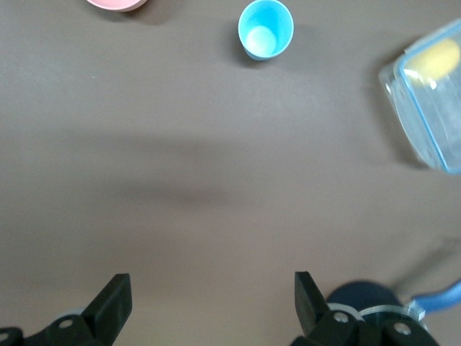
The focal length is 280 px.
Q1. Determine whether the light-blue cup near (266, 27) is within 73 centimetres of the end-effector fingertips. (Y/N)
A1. Y

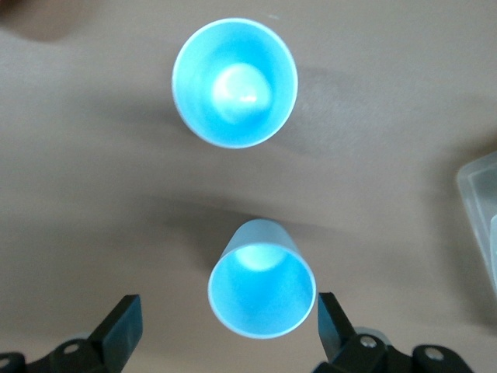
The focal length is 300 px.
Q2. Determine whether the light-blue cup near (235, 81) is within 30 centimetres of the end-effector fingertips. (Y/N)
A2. Y

